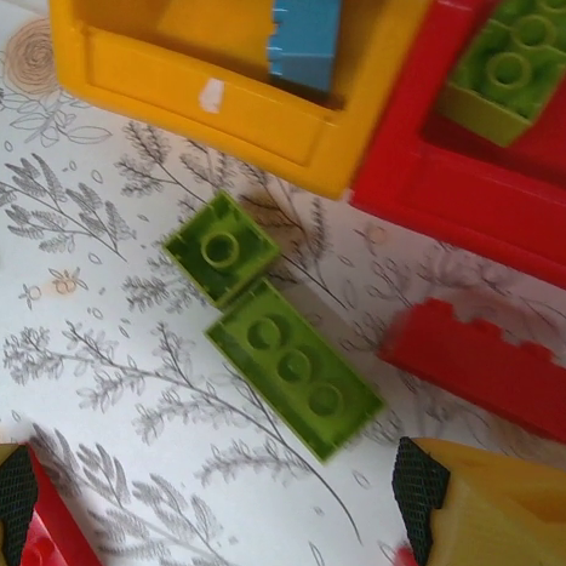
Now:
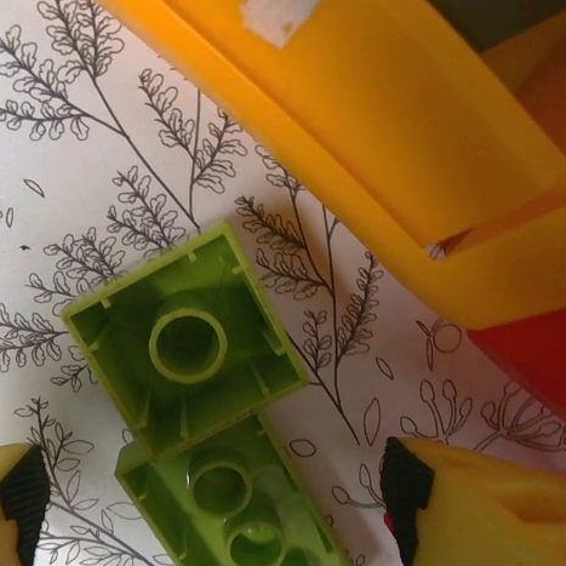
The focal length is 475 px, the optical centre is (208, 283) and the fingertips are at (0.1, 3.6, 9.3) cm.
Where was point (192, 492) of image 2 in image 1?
[246, 337]
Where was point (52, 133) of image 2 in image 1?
[147, 192]
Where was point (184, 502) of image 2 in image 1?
[245, 346]
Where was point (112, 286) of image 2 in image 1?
[180, 229]
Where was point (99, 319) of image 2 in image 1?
[178, 245]
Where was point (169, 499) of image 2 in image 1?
[237, 347]
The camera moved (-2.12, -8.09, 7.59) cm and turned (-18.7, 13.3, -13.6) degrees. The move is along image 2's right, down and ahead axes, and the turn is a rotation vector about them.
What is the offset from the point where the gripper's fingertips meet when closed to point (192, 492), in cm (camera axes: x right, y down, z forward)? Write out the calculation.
Match in image 1: (246, 337)
Lens distortion: small
Without the rotation = (246, 337) rotated by (18.7, -13.3, 13.6) degrees = (140, 175)
Disparity in y = 175 - 492 = -317 px
Pixels from centre = 175 - 283 = -108 px
Depth = (focal length × move down - pixels from centre × move ahead) / disparity = (475 × (-8.09) - (-108) × 7.59) / (-317) = (-3842.75 - (-819.72)) / (-317) = -3023.03 / (-317) = 9.5 cm
Right of the camera = (x - centre x) × depth / focal length = (192 - 208) × 9.5 / 475 = -0.3 cm
Down from the camera = (y - centre y) × depth / focal length = (492 - 283) × 9.5 / 475 = 4.2 cm
From the fingertips = (right, down, depth) - fingertips = (-0.3, 4.2, 9.5) - (0.1, 3.6, 9.3) = (-0.4, 0.6, 0.2) cm
Between the fingers? yes
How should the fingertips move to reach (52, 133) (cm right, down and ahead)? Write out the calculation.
Match in image 1: (147, 192)
Lens distortion: small
Without the rotation = (147, 192) rotated by (18.7, -13.3, 13.6) degrees = (62, -27)
Disparity in y = -27 - 133 = -160 px
Pixels from centre = -27 - 283 = -310 px
Depth = (focal length × move down - pixels from centre × move ahead) / disparity = (475 × (-8.09) - (-310) × 7.59) / (-160) = (-3842.75 - (-2352.9)) / (-160) = -1489.85 / (-160) = 9.3 cm
Right of the camera = (x - centre x) × depth / focal length = (52 - 208) × 9.3 / 475 = -3.1 cm
Down from the camera = (y - centre y) × depth / focal length = (133 - 283) × 9.3 / 475 = -2.9 cm
From the fingertips = (right, down, depth) - fingertips = (-3.1, -2.9, 9.3) - (0.1, 3.6, 9.3) = (-3.2, -6.5, 0.0) cm
Between the fingers? no
